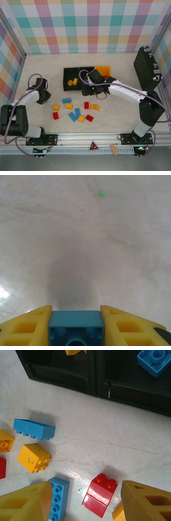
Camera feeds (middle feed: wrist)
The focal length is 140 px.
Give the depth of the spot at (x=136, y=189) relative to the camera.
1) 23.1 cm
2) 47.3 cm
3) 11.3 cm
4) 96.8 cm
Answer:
3
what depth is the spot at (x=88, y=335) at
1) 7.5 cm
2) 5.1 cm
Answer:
1
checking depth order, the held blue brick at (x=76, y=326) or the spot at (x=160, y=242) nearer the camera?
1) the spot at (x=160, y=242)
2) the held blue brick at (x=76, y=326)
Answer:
2
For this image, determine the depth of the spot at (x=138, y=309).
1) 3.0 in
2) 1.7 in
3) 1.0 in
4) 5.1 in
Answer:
4
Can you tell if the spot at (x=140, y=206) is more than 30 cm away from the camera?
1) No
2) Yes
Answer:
1
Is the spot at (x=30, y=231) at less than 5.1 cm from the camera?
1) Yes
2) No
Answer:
2
